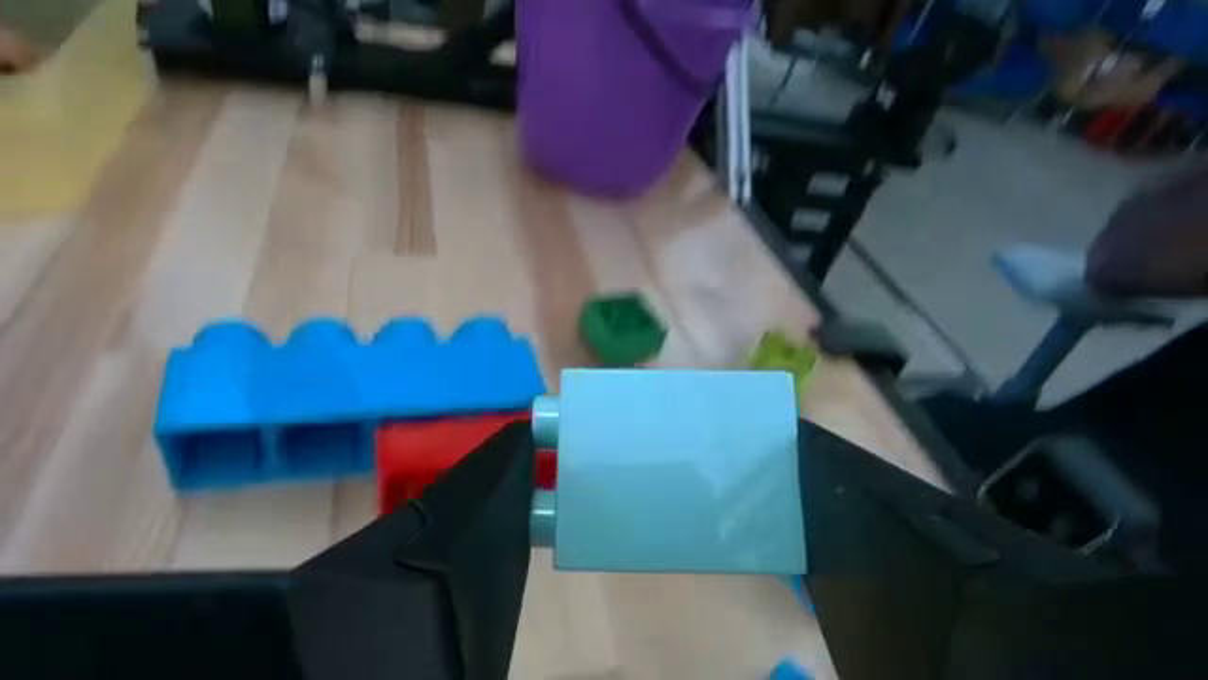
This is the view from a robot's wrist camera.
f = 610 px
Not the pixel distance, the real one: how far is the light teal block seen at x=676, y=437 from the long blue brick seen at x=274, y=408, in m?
0.16
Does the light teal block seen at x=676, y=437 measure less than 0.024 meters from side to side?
No
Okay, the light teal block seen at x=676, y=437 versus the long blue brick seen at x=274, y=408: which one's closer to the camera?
light teal block
